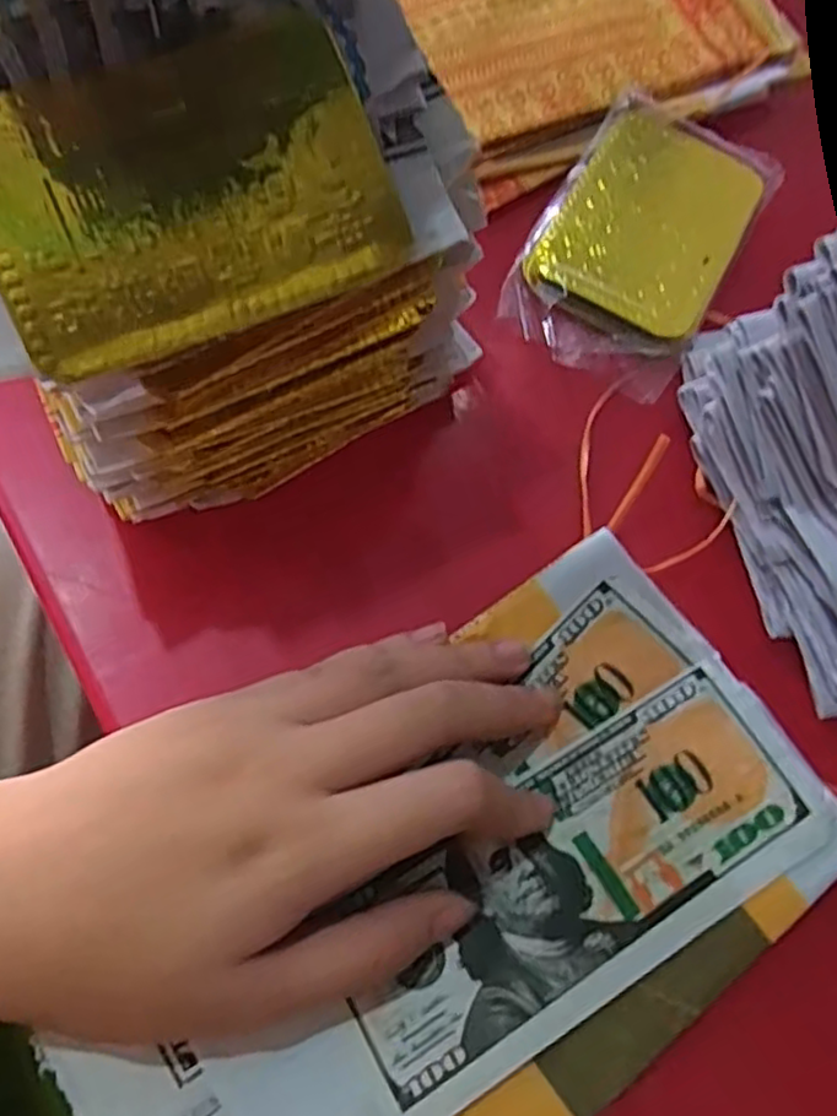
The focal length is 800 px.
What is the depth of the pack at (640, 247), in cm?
31.8
